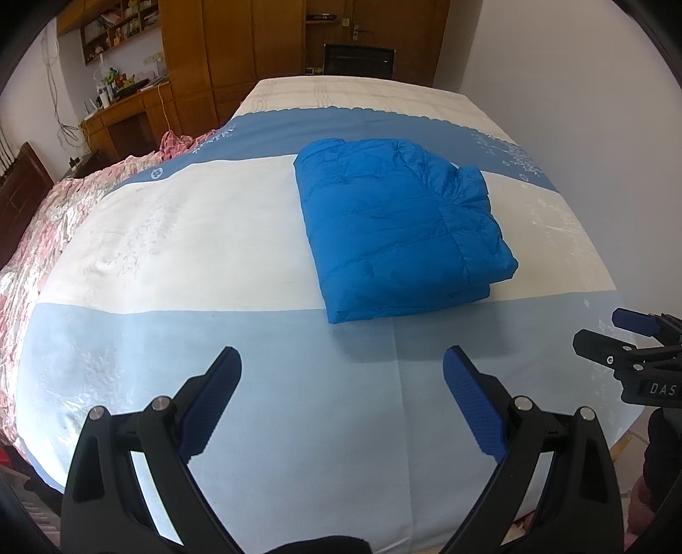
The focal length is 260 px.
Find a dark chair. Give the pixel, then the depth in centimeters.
<357, 60>, 113 centimeters
